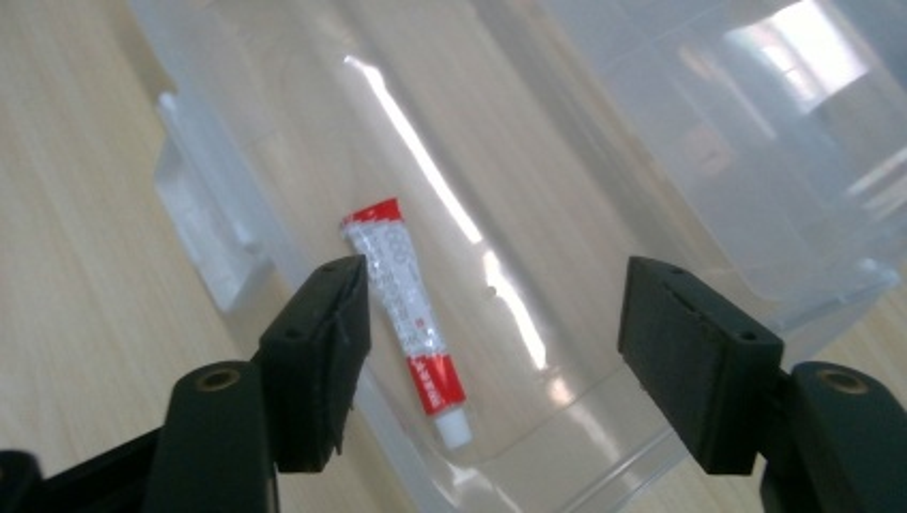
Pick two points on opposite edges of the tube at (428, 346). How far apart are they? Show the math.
Physical span ≈ 13.0 cm
Edges: (366, 207), (470, 437)
Span in pixels = sqrt((470 - 366)^2 + (437 - 207)^2) = 252 px
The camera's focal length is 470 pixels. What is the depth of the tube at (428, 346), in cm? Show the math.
Distance from the camera = focal length * physical span / span in pixels = 470 * 13.0 / 252 = 24.2 cm
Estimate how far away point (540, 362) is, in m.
0.246
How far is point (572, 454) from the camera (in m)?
0.237
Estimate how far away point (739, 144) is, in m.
0.285
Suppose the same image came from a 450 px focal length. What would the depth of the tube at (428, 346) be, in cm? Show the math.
Distance from the camera = focal length * physical span / span in pixels = 450 * 13.0 / 252 = 23.2 cm
